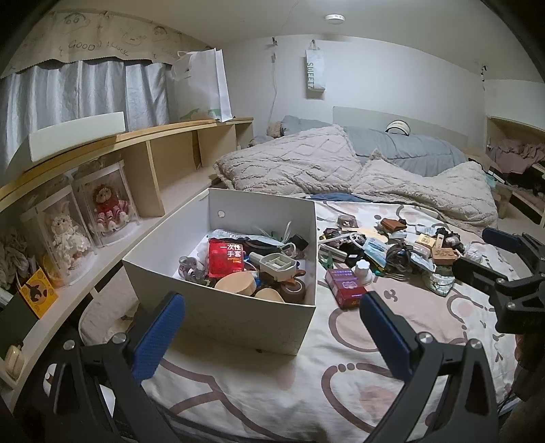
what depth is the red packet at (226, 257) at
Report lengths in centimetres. About 36.8 cm
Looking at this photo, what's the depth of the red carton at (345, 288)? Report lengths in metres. About 0.345 m
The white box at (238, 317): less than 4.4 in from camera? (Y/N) N
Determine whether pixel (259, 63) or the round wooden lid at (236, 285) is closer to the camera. The round wooden lid at (236, 285)
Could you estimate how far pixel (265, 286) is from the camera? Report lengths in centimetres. About 34.1 cm
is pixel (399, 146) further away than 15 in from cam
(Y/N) Y
